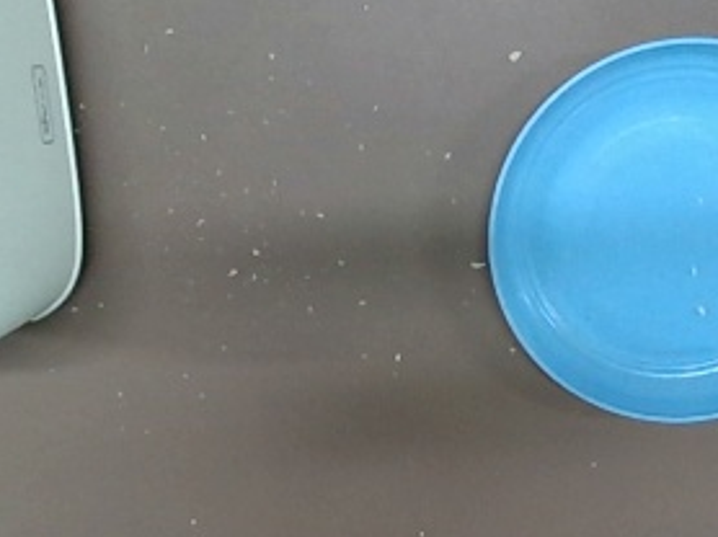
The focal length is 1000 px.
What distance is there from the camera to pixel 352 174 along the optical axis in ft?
1.742

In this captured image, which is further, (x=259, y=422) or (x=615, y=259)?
(x=259, y=422)

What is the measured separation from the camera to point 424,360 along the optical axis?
0.550m

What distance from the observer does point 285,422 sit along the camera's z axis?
1.863 ft

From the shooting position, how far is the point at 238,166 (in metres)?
0.537

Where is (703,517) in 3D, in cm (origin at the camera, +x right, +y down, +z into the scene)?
(19.6, 14.2, 55.2)

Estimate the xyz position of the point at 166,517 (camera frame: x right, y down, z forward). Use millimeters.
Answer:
(-111, 145, 590)

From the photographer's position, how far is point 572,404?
1.792 feet

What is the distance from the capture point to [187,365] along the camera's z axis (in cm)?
56.7

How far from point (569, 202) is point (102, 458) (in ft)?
0.990

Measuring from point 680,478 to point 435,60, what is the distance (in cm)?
26.8

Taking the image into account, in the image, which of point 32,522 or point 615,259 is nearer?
point 615,259

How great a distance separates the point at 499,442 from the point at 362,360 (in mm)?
90

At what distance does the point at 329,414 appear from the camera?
0.564 m

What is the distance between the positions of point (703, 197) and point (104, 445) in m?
0.360

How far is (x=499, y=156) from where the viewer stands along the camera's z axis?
1.705 feet

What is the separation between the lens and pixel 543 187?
0.512 metres

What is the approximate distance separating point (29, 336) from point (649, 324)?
0.341m

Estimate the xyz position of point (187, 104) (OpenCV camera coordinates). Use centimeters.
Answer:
(-8.9, -8.6, 53.3)

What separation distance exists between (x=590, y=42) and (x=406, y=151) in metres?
0.109
